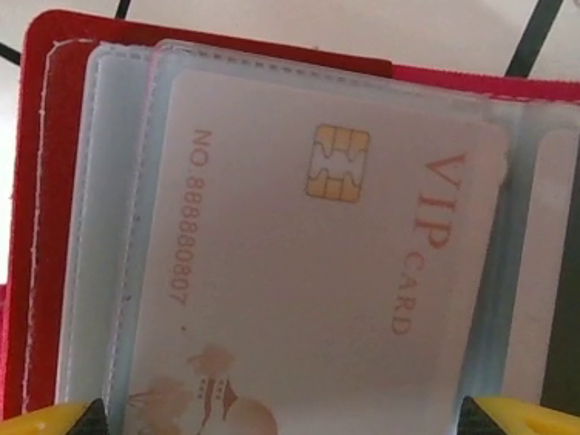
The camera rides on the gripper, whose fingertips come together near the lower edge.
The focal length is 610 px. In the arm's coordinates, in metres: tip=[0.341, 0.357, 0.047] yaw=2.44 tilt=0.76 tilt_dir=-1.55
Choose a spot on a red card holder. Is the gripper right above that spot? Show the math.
Red card holder: at (34, 218)
Where the gripper would land: (281, 431)
Error right in the picture ~ -0.027 m
Error up in the picture ~ 0.033 m
Picture right, in the arm's axes = (cos(yaw), sin(yaw)) = (cos(2.44), sin(2.44)) = (-0.764, 0.645)
Picture up, in the arm's axes = (-sin(yaw), cos(yaw)) = (-0.645, -0.764)
Move = error right * picture right + error up * picture up = -0.027 * (-0.764, 0.645) + 0.033 * (-0.645, -0.764) = (-0.001, -0.043) m
Goal = tip + move = (0.341, 0.357) + (-0.001, -0.043) = (0.340, 0.314) m
Distance to move = sqrt((-0.001)**2 + (-0.043)**2) = 0.043 m
Lined up (within 0.02 m)? 0.043 >= 0.02, so no
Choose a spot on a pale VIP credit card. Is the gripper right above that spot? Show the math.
Pale VIP credit card: at (284, 295)
Where the gripper would land: (281, 431)
Error right in the picture ~ 0.003 m
Error up in the picture ~ 0.022 m
Picture right, in the arm's axes = (cos(yaw), sin(yaw)) = (cos(2.44), sin(2.44)) = (-0.764, 0.645)
Picture up, in the arm's axes = (-sin(yaw), cos(yaw)) = (-0.645, -0.764)
Move = error right * picture right + error up * picture up = 0.003 * (-0.764, 0.645) + 0.022 * (-0.645, -0.764) = (-0.016, -0.015) m
Goal = tip + move = (0.341, 0.357) + (-0.016, -0.015) = (0.325, 0.342) m
Distance to move = sqrt((-0.016)**2 + (-0.015)**2) = 0.022 m
Lined up (within 0.02 m)? 0.022 >= 0.02, so no
